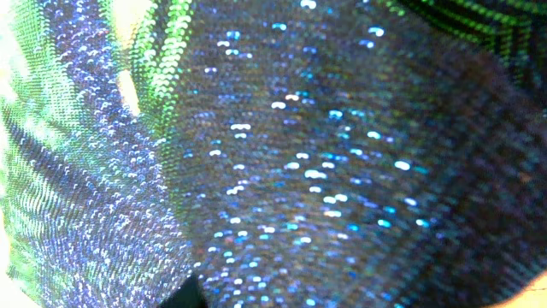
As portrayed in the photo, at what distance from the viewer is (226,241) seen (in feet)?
0.227

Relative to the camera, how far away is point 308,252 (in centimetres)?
6.2

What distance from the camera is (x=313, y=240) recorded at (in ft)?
0.205
